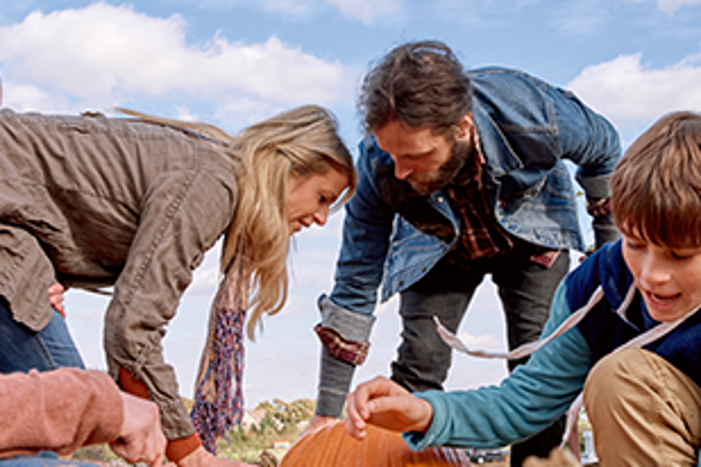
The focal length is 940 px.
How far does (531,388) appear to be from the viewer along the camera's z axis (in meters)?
2.96

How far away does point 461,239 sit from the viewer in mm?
3996

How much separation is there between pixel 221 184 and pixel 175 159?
185mm

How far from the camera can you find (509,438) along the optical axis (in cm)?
294

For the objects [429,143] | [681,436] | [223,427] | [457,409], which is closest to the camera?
[681,436]

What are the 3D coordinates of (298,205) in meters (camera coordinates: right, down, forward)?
(-0.21, -0.11, 3.88)

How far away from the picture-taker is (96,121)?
358 cm

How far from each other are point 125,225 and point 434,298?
1368 mm

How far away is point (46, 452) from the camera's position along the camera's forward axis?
2.03 m

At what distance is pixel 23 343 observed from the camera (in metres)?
3.38

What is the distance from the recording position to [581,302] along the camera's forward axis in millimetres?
2910

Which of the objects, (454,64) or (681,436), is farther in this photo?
(454,64)

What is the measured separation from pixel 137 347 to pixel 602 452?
5.44 ft

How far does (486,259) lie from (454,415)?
54.3 inches

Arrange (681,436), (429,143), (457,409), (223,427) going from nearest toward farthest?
(681,436), (457,409), (429,143), (223,427)

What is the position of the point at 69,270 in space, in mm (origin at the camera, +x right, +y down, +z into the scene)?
(-1049, 145, 3629)

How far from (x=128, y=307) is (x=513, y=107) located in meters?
1.76

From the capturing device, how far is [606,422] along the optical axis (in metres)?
2.31

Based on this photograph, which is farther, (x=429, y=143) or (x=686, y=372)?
(x=429, y=143)

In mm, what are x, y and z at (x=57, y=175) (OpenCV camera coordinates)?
(-1022, -198, 3431)

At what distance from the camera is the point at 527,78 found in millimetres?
4073

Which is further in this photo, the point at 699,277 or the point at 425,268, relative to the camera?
the point at 425,268

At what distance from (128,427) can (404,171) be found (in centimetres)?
204
